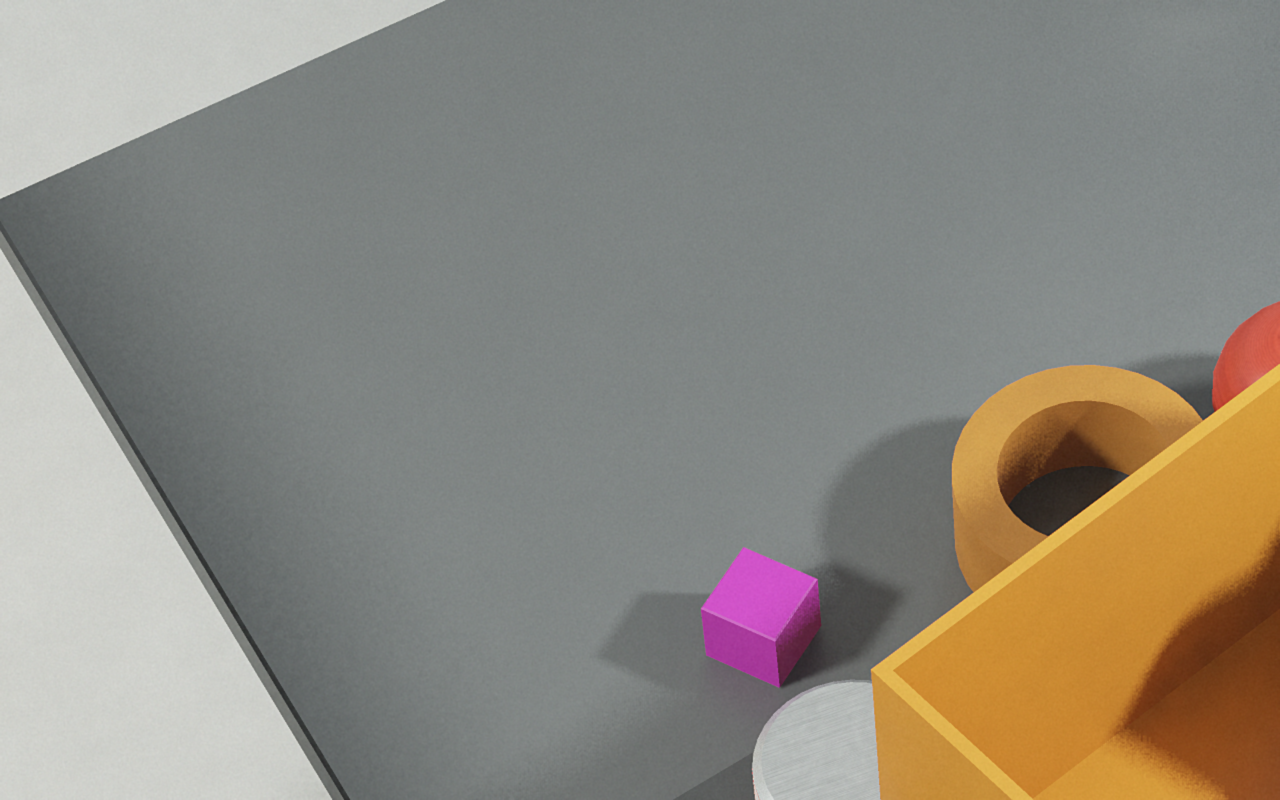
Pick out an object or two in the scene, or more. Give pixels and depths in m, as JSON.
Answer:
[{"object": "block", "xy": [761, 617], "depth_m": 2.363}]

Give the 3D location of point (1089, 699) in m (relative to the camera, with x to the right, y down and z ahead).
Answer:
(0.188, 0.125, 2.313)

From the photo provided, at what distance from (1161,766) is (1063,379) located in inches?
7.17

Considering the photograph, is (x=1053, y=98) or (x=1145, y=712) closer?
(x=1145, y=712)

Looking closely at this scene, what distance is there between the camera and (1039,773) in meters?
2.325

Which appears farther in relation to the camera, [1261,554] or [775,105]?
[775,105]

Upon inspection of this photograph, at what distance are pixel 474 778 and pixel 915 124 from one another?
40.5 cm

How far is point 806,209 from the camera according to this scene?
2.543m

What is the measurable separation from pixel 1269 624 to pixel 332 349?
0.448 m

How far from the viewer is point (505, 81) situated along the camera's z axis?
260.3 cm

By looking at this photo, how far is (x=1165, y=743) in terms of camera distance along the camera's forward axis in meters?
2.347

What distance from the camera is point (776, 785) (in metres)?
2.310

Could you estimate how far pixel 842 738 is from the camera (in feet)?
7.619

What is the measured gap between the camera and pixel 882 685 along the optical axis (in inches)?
85.79

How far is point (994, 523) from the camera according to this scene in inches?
93.19

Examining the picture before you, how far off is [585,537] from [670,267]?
155 mm

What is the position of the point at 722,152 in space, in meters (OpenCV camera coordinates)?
(0.038, -0.115, 2.567)

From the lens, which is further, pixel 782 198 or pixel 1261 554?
pixel 782 198
